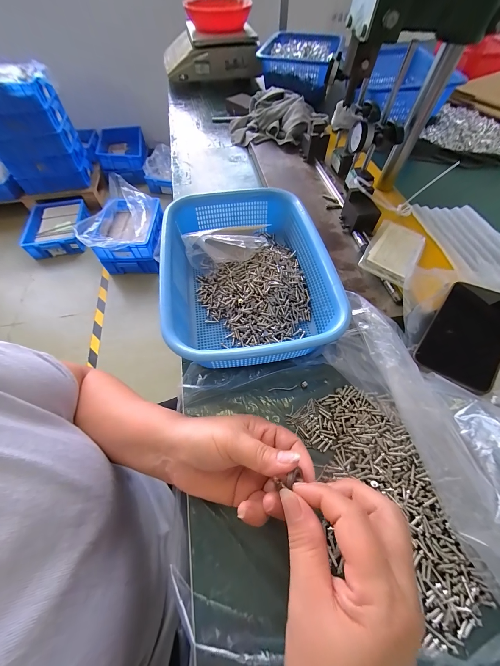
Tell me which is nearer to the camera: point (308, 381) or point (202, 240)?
point (308, 381)

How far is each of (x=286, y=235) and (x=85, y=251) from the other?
1765 mm

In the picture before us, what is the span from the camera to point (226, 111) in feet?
2.438

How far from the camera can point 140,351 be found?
1263 millimetres

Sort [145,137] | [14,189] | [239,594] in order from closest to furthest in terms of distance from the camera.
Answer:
[239,594] < [14,189] < [145,137]

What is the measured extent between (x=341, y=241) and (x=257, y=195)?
0.516 ft

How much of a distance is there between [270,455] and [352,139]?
1.491ft

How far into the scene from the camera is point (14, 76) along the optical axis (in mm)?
1643

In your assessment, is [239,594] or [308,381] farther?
[308,381]

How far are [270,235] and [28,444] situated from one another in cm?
42.2

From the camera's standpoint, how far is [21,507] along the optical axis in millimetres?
163

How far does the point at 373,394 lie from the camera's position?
294 millimetres

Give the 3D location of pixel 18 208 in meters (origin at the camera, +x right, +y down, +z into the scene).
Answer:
(-1.761, -0.949, 1.886)

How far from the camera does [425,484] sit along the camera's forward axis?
0.240 meters

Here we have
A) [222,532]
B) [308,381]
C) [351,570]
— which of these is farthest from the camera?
[308,381]

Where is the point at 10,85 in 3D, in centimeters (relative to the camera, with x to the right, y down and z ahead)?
(-158.7, -164.3, 164.2)

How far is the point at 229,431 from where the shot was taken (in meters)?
0.217

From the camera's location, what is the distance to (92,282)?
1705 millimetres

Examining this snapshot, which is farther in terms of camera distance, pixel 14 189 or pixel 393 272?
pixel 14 189

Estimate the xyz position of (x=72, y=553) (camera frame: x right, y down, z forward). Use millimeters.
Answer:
(-128, 160, 179)

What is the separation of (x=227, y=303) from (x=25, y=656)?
1.040 ft

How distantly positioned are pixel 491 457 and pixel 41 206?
8.587 ft

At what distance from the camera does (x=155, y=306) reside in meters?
1.379
